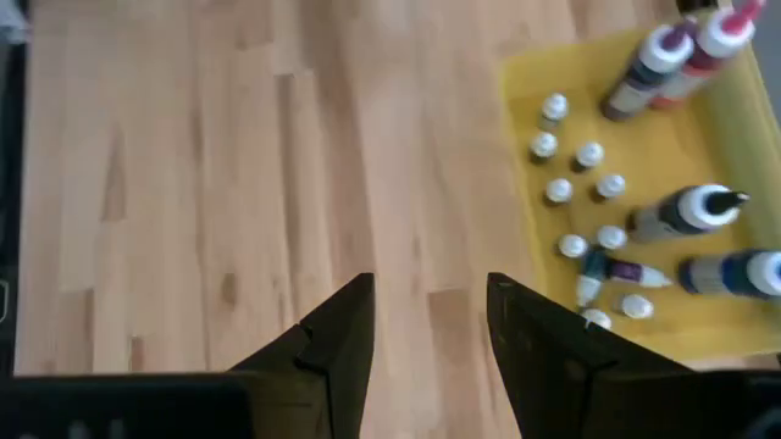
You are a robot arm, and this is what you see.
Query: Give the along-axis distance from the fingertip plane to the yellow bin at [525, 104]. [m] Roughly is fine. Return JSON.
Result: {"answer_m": 0.30}
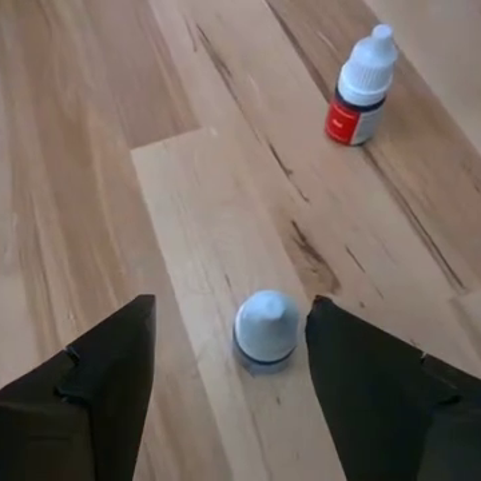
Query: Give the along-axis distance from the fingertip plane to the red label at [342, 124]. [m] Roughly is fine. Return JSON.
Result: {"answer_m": 0.07}
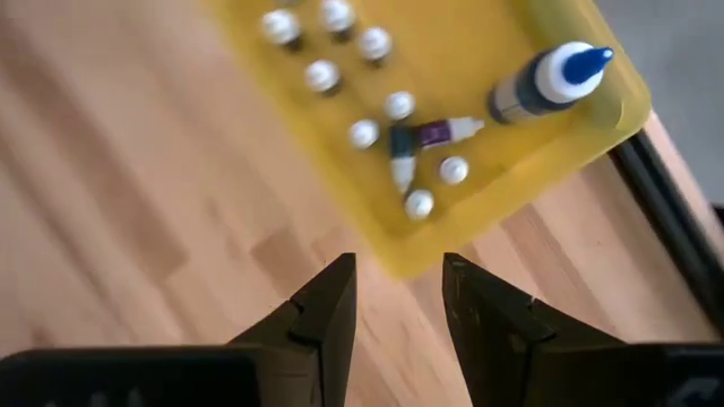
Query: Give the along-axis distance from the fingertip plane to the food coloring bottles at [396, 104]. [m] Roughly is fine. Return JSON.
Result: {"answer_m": 0.16}
